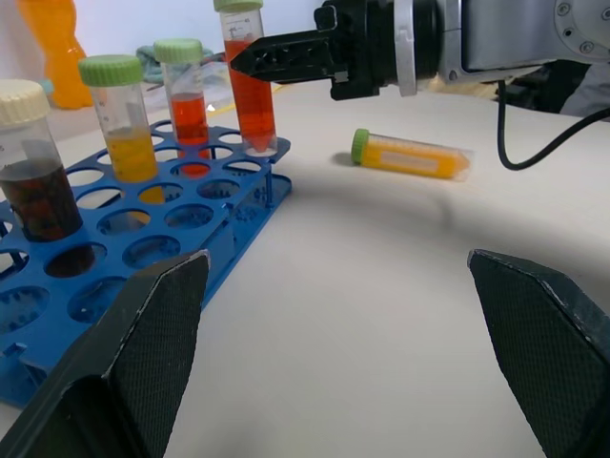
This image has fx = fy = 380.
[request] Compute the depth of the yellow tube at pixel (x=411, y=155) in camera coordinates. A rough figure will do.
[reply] 38 cm
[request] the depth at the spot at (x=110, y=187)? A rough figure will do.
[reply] 25 cm
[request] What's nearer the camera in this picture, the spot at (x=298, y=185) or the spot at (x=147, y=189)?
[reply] The spot at (x=147, y=189)
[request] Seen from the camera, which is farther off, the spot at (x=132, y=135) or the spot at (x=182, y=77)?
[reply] The spot at (x=182, y=77)
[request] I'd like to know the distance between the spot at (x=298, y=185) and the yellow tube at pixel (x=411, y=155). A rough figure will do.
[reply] 12 cm
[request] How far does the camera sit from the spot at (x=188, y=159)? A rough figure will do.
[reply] 29 cm
